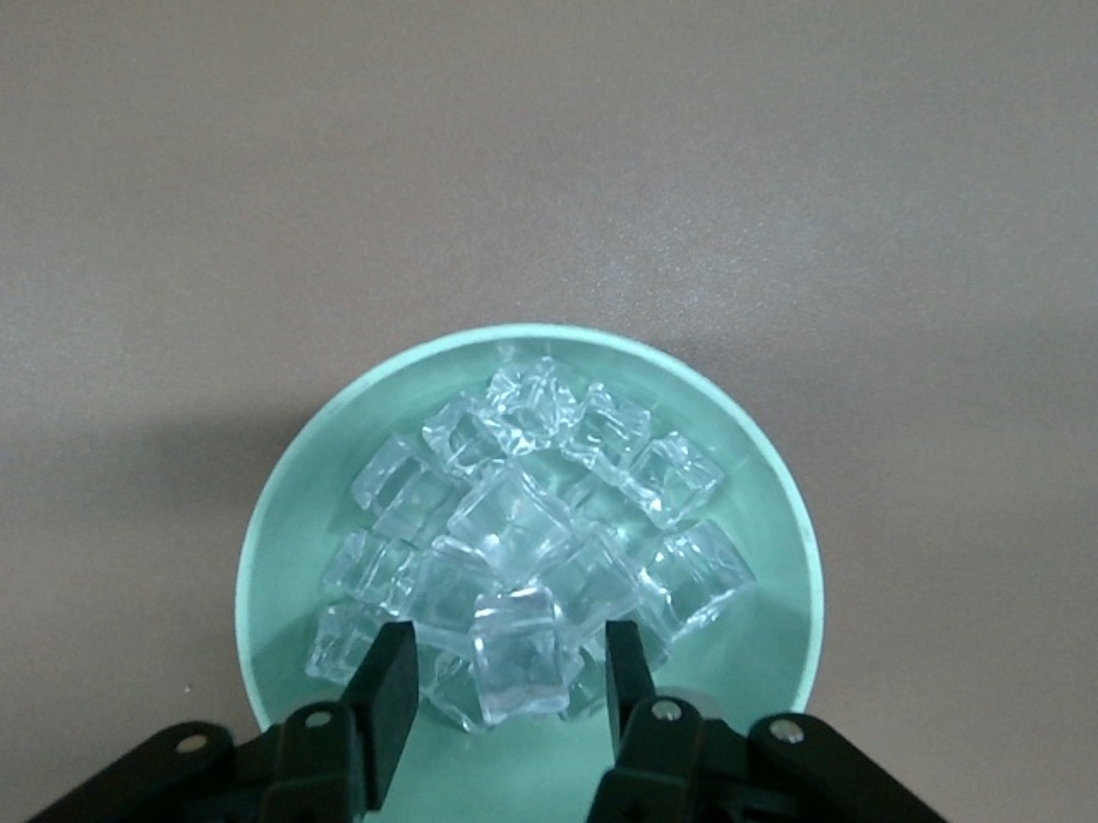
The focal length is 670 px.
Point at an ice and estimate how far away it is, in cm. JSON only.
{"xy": [517, 643], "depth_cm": 16.7}
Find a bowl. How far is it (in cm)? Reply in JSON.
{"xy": [536, 767], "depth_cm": 17.8}
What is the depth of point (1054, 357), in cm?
20.2
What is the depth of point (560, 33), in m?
0.19
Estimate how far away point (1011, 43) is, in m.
0.20
